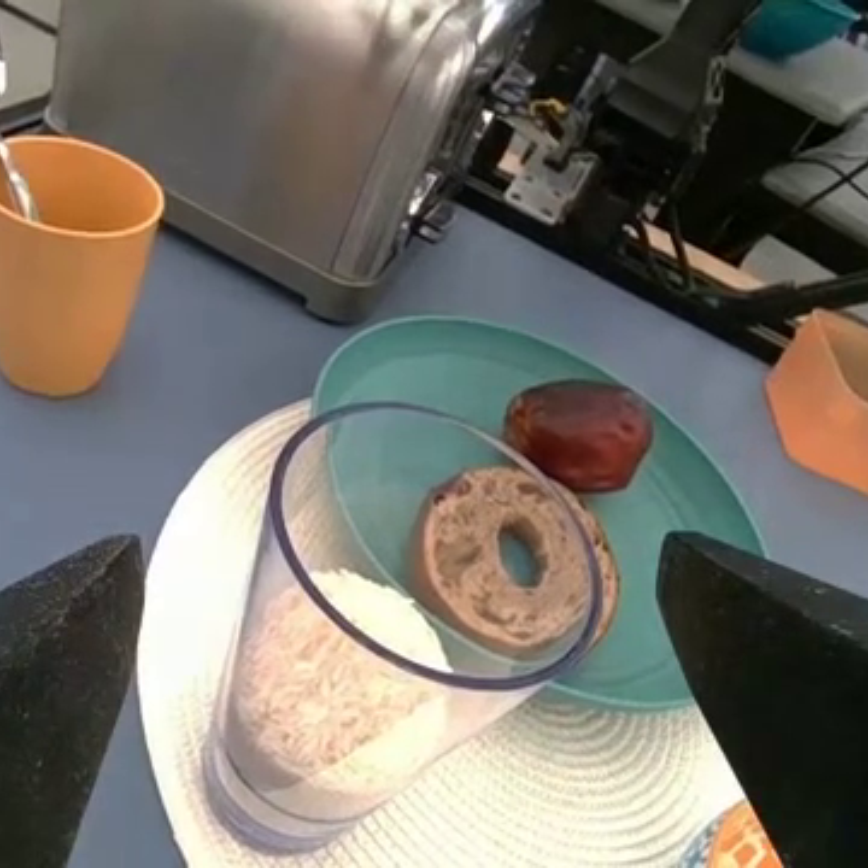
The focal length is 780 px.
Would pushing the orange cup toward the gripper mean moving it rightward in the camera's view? yes
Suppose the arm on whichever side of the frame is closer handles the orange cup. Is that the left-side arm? yes
